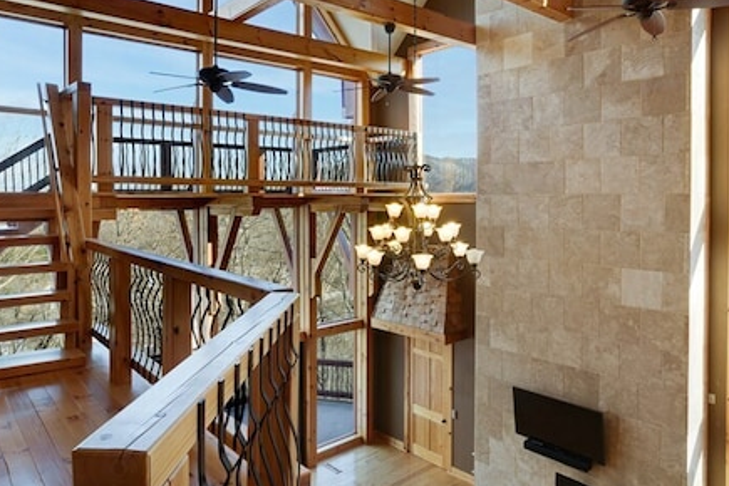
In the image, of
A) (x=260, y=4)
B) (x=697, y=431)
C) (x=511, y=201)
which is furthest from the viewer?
(x=260, y=4)

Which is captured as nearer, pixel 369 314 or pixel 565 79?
pixel 565 79

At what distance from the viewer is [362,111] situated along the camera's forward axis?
8.87 meters

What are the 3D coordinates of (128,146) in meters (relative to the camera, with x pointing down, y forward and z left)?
(-1.07, 5.44, 2.62)

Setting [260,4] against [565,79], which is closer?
[565,79]

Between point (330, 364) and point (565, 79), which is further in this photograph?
point (330, 364)

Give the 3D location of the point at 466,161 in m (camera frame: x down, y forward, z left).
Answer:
(-1.20, 7.57, -1.47)

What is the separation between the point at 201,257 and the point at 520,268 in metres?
4.14

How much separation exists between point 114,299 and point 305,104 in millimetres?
5624

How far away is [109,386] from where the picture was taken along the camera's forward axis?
3.16 meters

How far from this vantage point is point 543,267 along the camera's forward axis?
552 cm

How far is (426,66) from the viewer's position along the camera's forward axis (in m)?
8.20

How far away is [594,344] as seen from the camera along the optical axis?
5.20 metres

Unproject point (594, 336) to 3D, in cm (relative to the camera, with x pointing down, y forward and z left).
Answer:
(88, 520, -219)

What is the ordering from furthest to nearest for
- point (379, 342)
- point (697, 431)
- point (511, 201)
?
point (379, 342)
point (511, 201)
point (697, 431)

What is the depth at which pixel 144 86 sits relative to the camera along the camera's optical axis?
21.8 ft

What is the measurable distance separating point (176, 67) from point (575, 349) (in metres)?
6.09

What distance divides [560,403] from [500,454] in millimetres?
1081

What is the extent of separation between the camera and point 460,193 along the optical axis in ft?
24.8

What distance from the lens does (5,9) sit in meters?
5.45

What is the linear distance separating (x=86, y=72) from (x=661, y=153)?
6.46m

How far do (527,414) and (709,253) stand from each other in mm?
2326

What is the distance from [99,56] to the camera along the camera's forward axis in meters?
6.26
